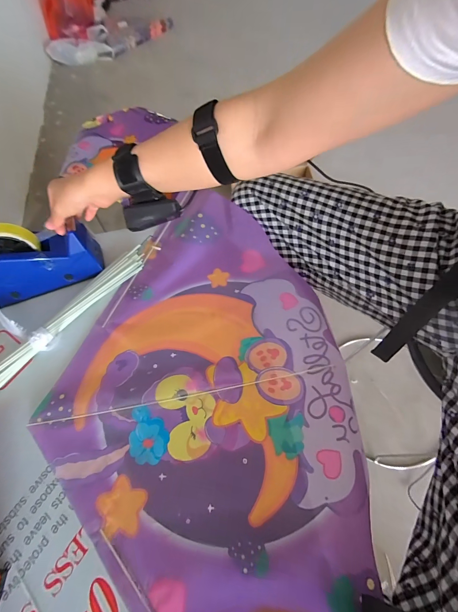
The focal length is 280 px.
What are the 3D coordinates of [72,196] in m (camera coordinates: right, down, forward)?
(-0.203, -0.141, 0.354)

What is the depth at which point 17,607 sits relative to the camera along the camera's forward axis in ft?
0.939

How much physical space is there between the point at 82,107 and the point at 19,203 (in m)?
0.722

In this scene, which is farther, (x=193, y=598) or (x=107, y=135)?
(x=107, y=135)

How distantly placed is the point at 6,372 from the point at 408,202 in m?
0.644

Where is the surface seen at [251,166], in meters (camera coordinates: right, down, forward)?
(0.022, -0.142, 0.292)

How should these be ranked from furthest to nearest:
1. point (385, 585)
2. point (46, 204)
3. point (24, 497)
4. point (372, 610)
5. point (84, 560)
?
point (46, 204) > point (385, 585) > point (24, 497) > point (84, 560) > point (372, 610)

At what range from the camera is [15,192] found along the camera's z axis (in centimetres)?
171.2

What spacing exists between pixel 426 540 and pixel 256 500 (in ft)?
0.682

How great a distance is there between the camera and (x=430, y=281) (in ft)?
1.267

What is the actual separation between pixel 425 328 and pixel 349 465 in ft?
0.657

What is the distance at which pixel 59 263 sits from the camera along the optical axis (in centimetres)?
43.4

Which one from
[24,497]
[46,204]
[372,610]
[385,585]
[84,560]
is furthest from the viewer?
[46,204]

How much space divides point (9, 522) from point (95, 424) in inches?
5.52

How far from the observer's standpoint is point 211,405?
382 mm

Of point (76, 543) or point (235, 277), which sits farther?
point (235, 277)

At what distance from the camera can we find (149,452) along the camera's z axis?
35.8cm

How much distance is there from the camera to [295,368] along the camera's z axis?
0.406 metres

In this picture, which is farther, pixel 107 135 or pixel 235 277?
pixel 107 135

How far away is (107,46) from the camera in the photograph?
1985 mm

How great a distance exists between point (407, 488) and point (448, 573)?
500 millimetres

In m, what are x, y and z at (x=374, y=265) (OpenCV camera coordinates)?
(0.204, -0.056, 0.411)

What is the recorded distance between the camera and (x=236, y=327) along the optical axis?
1.448ft
